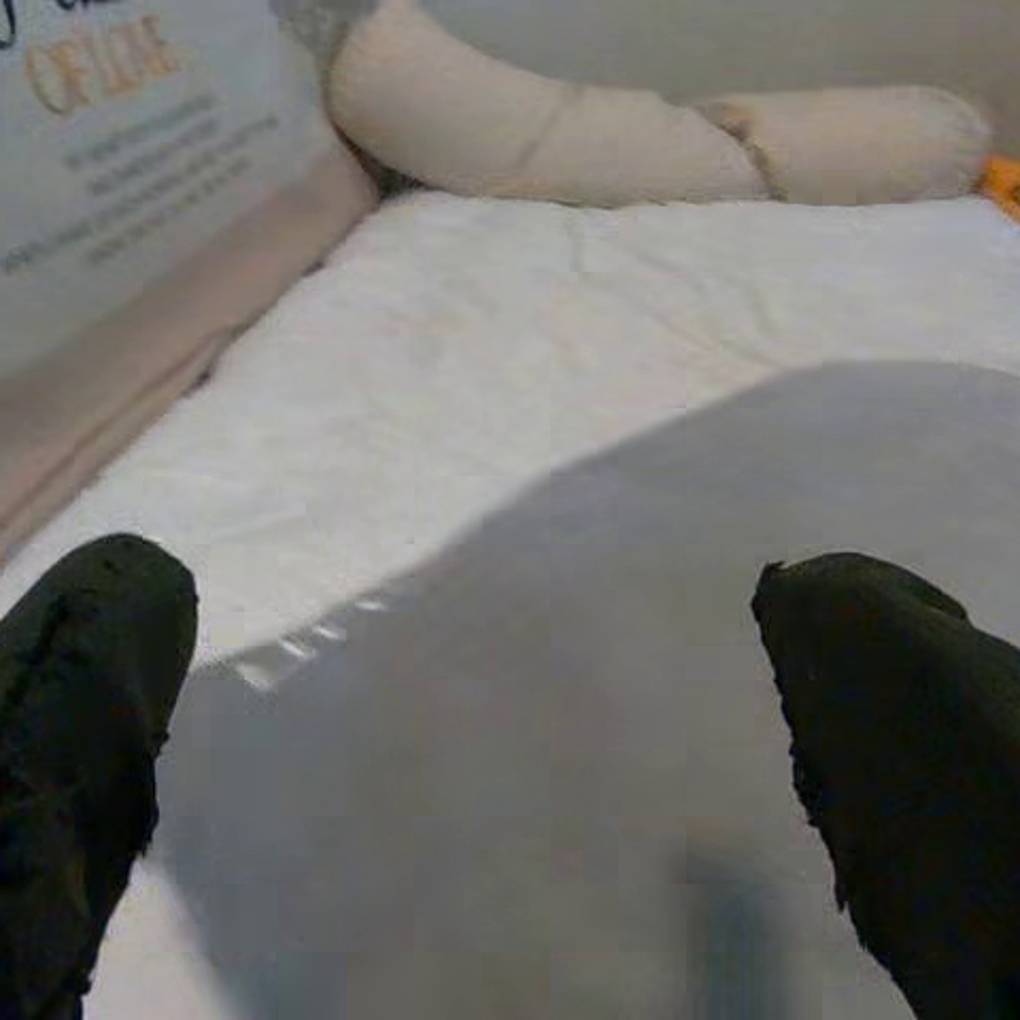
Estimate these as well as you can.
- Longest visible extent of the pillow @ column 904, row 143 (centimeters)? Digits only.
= 24.2
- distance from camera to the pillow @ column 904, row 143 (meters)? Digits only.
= 0.896
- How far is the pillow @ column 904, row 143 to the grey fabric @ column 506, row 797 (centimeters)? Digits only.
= 98.0
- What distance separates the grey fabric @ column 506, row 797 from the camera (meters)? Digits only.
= 0.175
